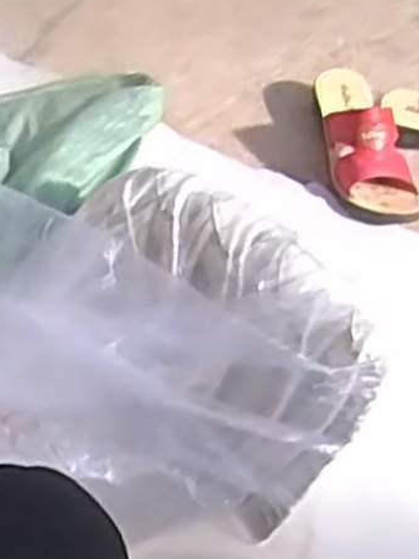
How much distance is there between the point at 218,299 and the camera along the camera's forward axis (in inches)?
34.50

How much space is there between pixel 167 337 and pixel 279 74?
21.77 inches

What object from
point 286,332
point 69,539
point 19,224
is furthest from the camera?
point 19,224

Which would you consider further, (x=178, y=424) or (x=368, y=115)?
(x=368, y=115)

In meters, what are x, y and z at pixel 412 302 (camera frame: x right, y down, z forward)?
(0.205, 0.025, 1.019)

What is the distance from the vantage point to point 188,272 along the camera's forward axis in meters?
0.91

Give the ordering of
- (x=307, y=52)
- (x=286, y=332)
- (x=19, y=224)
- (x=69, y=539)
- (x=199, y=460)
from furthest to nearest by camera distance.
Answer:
(x=307, y=52)
(x=19, y=224)
(x=286, y=332)
(x=199, y=460)
(x=69, y=539)

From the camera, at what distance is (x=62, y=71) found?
4.311 feet

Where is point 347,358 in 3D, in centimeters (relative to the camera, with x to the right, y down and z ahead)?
(11.5, 6.6, 82.8)

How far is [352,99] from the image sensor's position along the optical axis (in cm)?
122.6

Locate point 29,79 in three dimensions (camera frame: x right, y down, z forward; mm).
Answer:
(-231, -251, 1291)

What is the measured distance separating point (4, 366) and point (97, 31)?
706 millimetres

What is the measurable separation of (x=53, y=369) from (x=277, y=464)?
0.19m

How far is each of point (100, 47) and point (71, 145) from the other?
26.8cm

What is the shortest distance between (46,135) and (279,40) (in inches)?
14.56

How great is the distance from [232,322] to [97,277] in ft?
0.44

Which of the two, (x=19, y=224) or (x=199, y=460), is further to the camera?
(x=19, y=224)

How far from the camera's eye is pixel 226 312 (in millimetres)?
851

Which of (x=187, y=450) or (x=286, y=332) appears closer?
(x=187, y=450)

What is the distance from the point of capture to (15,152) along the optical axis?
1.12 meters

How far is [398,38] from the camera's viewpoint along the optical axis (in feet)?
4.39

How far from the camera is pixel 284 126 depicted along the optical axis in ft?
4.09

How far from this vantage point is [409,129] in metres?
1.20
